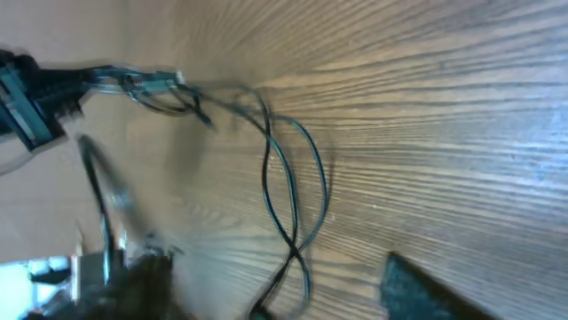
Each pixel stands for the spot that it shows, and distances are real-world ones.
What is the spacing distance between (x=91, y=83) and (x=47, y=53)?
646 millimetres

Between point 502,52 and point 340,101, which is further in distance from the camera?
point 340,101

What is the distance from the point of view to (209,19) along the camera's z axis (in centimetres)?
42.5

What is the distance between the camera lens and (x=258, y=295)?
0.330 metres

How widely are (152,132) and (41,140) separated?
1.205 ft

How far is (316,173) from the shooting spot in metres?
0.261

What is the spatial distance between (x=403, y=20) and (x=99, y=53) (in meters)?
0.892

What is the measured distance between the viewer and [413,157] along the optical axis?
0.633ft

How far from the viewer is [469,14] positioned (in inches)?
6.59

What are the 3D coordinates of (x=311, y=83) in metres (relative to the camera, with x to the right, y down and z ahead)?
(0.028, -0.069, 0.265)

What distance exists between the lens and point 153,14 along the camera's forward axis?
0.634 metres

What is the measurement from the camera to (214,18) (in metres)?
0.413

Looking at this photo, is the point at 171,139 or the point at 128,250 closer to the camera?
the point at 171,139

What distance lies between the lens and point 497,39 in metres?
0.157

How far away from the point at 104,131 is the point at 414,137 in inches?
34.63

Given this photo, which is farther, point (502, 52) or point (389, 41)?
point (389, 41)

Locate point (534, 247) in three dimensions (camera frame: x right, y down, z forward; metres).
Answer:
(0.129, 0.045, 0.145)

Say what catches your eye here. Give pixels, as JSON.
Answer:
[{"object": "cables", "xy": [293, 252]}]
